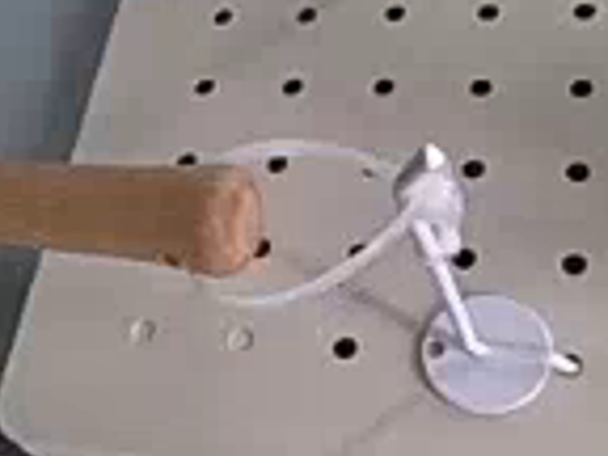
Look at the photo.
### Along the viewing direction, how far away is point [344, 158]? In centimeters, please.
about 27.6cm

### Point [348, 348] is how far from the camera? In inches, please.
about 9.7in

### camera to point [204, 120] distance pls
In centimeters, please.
about 29.3cm

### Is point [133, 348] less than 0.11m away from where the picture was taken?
no

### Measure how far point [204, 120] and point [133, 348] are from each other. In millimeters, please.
about 79mm

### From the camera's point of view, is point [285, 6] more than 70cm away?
no

